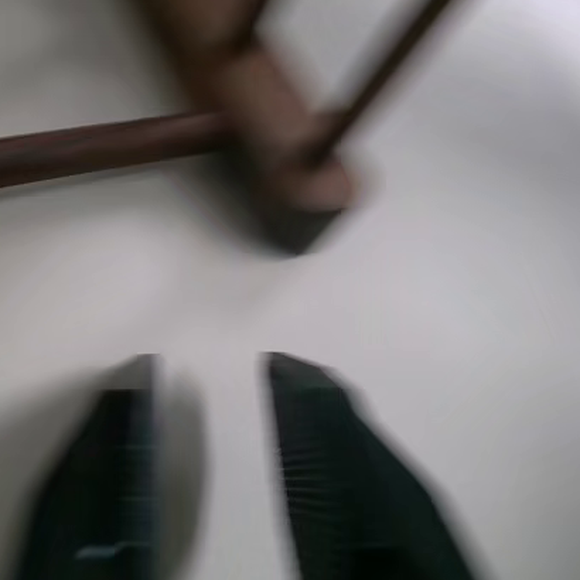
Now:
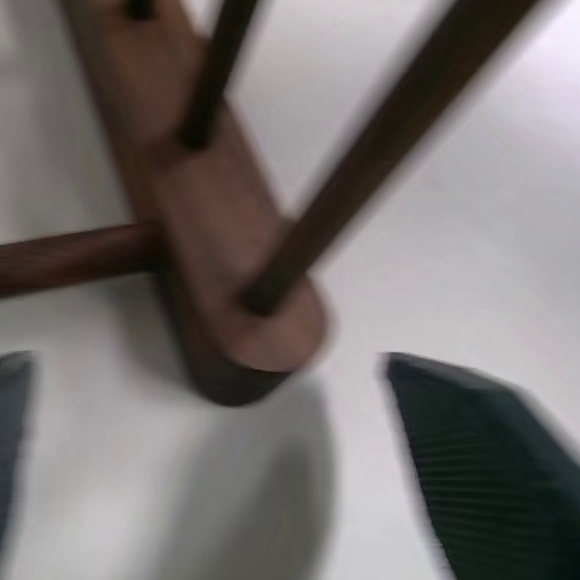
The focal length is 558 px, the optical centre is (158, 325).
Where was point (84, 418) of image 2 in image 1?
[188, 261]
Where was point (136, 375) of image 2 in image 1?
[222, 232]
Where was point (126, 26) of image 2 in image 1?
out of view
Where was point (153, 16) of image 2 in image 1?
out of view
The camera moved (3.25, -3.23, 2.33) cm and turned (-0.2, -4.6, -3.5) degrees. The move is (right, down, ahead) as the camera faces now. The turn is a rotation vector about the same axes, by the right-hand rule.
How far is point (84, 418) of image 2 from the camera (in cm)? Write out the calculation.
In image 1: (188, 261)
Lens distortion: small
Corrected for the turn = (188, 261) rotated by (0.2, 4.6, 3.5) degrees = (237, 262)
Parallax in y = 262 - 418 = -156 px
Pixels from centre = 262 - 325 = -63 px
Depth = (focal length × move down - pixels from centre × move ahead) / parallax = (558 × (-3.23) - (-63) × 2.33) / (-156) = (-1802.34 - (-146.79)) / (-156) = -1655.55 / (-156) = 10.6 cm
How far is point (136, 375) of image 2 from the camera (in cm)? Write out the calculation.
In image 1: (222, 232)
Lens distortion: small
Corrected for the turn = (222, 232) rotated by (0.2, 4.6, 3.5) degrees = (274, 234)
Parallax in y = 234 - 375 = -141 px
Pixels from centre = 234 - 325 = -91 px
Depth = (focal length × move down - pixels from centre × move ahead) / parallax = (558 × (-3.23) - (-91) × 2.33) / (-141) = (-1802.34 - (-212.03)) / (-141) = -1590.31 / (-141) = 11.3 cm
